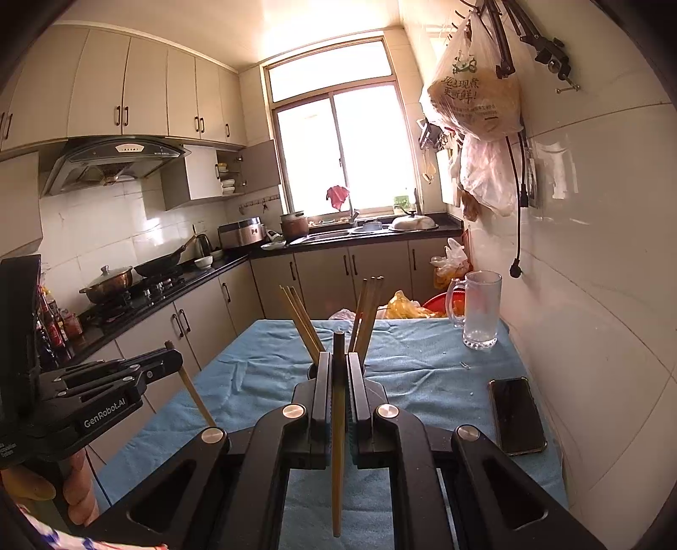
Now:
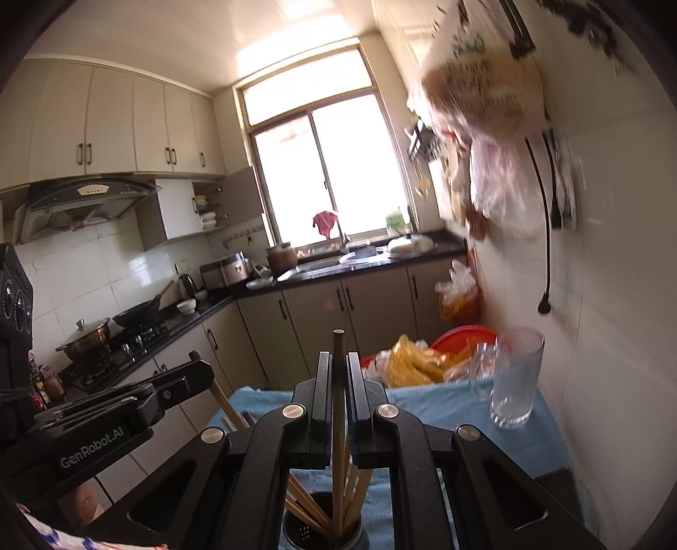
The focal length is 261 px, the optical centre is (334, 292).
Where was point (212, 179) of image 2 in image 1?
[234, 149]
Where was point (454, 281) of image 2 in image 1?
[448, 256]
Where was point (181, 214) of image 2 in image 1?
[204, 178]
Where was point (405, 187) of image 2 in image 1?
[414, 171]
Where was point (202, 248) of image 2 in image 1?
[219, 212]
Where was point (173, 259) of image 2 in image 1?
[192, 220]
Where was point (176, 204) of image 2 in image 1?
[200, 169]
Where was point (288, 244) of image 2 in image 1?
[301, 213]
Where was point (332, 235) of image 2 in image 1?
[343, 208]
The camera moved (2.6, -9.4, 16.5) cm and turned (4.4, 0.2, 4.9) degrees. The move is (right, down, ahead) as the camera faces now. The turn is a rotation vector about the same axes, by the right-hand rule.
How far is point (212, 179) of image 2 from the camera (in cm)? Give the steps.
Match in image 1: (234, 149)
Lens distortion: too large to triangulate
Depth ≈ 187.9 cm
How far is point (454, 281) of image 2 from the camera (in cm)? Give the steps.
Match in image 1: (448, 256)
Lens distortion: too large to triangulate
Depth ≈ 108.8 cm
